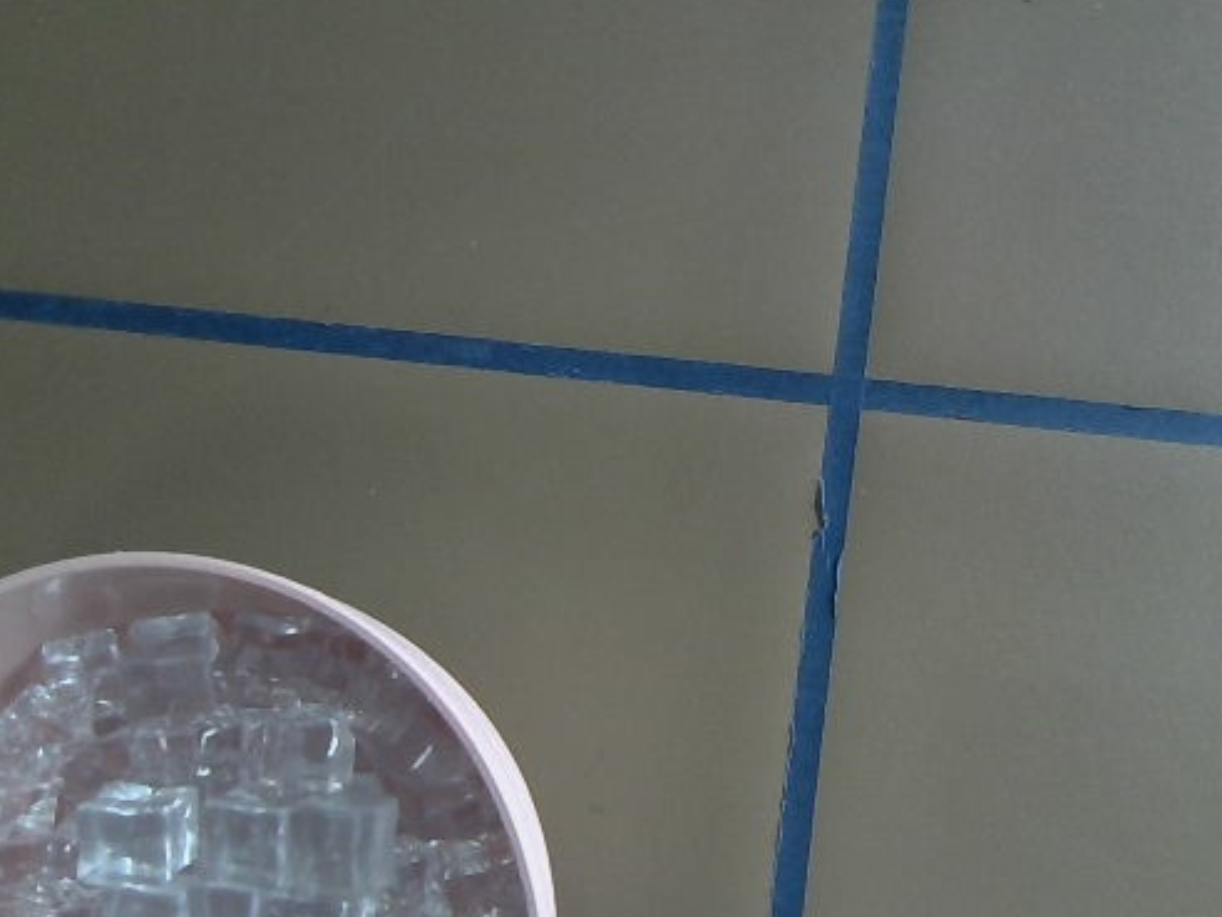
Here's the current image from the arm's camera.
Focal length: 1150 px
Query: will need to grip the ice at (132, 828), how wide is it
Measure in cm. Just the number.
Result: 3.3
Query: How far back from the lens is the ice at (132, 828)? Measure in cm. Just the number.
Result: 31.1
